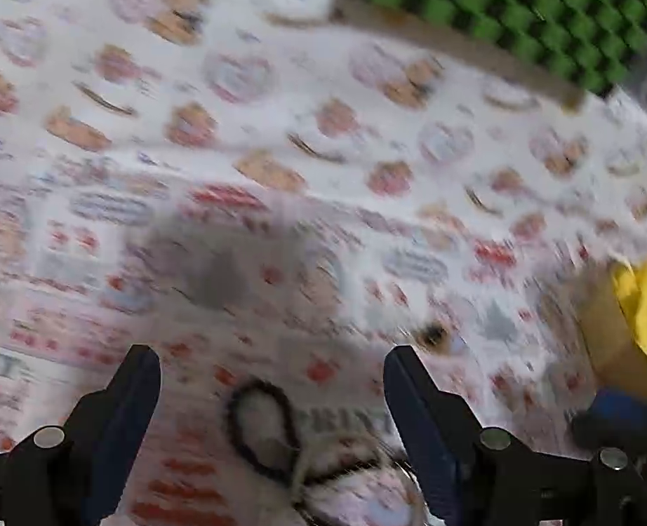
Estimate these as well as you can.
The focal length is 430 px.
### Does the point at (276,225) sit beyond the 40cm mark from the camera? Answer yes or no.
no

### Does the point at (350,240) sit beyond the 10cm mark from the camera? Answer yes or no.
yes

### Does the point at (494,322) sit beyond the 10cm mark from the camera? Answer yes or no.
yes

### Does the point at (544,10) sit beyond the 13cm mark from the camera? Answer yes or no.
yes

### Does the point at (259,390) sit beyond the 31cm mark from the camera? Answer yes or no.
no

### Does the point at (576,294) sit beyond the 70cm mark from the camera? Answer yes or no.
no

